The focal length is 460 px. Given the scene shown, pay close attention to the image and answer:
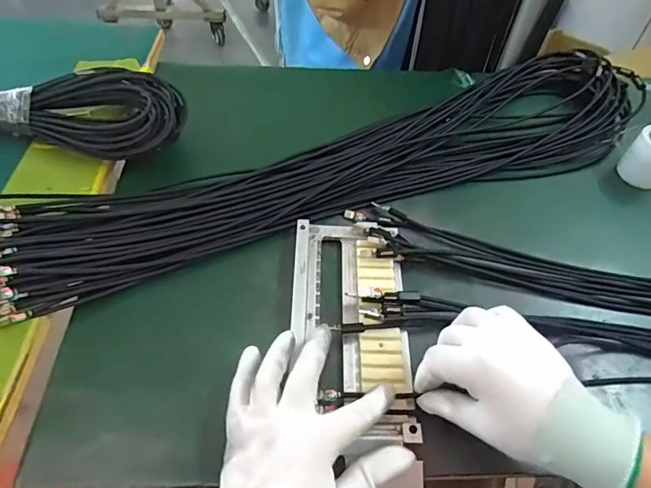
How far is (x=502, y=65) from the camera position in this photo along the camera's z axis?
63.7 cm

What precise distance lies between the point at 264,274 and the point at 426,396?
0.568 ft

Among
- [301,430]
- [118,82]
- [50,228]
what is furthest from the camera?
[118,82]

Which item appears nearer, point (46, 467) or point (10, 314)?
point (46, 467)

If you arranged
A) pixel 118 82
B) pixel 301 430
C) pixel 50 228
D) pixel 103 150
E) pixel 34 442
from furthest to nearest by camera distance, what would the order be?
pixel 118 82 → pixel 103 150 → pixel 50 228 → pixel 34 442 → pixel 301 430

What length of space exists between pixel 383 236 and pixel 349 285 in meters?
0.06

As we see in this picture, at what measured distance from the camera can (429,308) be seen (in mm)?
395

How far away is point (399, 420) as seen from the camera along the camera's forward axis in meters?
0.34

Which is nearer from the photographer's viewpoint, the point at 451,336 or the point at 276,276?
the point at 451,336

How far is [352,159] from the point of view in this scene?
485mm

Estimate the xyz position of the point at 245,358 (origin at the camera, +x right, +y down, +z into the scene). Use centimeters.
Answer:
(-6.2, 8.9, 35.9)

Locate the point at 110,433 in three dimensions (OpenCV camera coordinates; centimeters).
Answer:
(-15.5, 13.6, 33.4)

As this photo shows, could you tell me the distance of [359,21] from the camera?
74.1 centimetres

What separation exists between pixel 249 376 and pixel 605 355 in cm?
30.3

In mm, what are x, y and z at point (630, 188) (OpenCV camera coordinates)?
(352, -64, 522)

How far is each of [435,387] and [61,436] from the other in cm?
26.9

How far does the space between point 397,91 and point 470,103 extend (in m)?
0.12

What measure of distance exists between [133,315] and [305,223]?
0.17 meters

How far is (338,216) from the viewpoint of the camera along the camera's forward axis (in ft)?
1.55

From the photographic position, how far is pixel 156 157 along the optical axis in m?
0.73

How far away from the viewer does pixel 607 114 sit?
1.841ft

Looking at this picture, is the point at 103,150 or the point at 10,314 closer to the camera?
the point at 10,314

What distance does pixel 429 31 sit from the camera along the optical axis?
710 millimetres
